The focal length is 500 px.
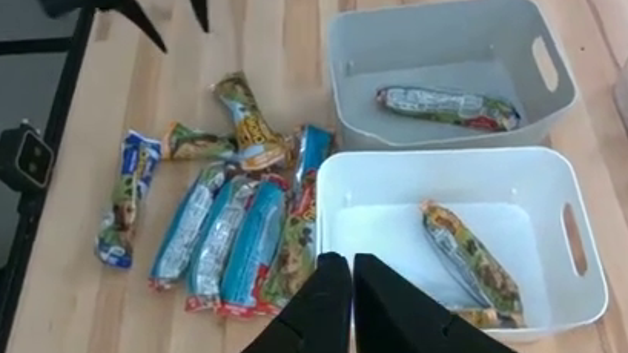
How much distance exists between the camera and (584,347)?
385 mm

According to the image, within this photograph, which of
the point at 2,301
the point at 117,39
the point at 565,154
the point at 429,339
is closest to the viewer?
the point at 429,339

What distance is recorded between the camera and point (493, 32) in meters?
0.488

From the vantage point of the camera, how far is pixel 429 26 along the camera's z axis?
1.577 feet

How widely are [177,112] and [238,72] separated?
3.03 inches

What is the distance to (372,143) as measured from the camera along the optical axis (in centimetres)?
40.4

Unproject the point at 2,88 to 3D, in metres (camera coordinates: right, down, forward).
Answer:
(-1.040, -0.294, 1.667)

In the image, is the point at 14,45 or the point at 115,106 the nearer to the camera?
the point at 115,106

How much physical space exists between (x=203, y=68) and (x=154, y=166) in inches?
5.30

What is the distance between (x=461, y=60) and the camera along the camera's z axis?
0.517m

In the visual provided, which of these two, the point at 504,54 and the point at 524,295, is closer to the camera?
the point at 524,295

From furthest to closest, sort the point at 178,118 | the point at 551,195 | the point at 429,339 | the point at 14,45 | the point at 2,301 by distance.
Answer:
the point at 14,45 > the point at 178,118 > the point at 2,301 > the point at 551,195 > the point at 429,339

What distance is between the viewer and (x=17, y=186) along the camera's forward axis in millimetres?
461

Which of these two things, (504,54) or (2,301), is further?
(504,54)

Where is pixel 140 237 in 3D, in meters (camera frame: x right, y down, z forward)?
(-0.158, 0.055, 0.454)

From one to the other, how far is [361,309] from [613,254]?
41.8 cm

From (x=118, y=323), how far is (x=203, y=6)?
0.285m

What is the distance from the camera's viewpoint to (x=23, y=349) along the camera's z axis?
407 millimetres

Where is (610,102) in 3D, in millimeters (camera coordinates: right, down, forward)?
(298, -75, 505)

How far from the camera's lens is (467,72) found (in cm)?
51.7

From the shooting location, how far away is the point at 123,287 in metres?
0.430

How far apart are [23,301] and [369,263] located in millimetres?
432

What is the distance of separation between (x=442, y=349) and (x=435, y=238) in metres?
0.368
